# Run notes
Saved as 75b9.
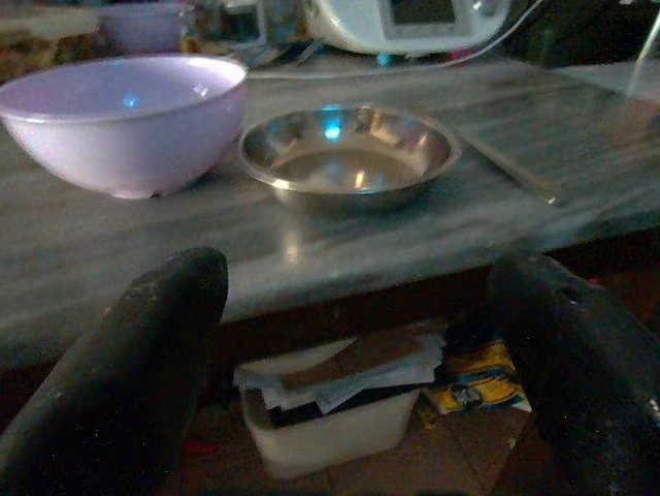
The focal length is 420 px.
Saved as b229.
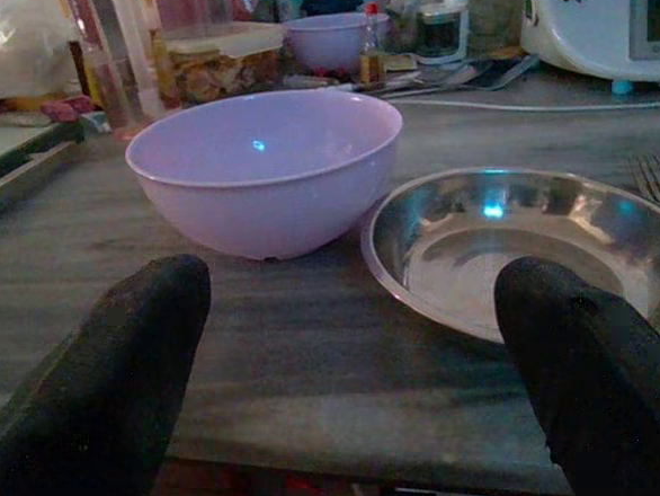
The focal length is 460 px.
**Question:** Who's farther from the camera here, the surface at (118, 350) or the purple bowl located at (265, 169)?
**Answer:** The purple bowl located at (265, 169)

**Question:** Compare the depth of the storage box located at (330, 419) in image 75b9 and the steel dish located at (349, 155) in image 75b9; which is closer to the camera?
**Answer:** The steel dish

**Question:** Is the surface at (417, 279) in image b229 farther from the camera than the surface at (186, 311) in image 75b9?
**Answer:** Yes

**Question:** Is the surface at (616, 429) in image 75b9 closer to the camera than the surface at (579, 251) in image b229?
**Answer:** Yes

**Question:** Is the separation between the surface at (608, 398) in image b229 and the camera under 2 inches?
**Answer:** No

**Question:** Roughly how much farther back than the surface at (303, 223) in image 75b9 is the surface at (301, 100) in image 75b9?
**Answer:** 9.0 inches

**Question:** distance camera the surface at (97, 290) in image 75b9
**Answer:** 8.0 inches

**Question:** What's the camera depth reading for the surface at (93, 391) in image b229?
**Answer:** 2.3 inches

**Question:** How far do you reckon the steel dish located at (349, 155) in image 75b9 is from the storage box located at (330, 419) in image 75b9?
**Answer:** 21.5 inches

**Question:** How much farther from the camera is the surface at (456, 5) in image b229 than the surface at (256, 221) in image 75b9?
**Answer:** 14.3 inches

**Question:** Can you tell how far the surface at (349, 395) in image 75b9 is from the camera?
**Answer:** 27.6 inches

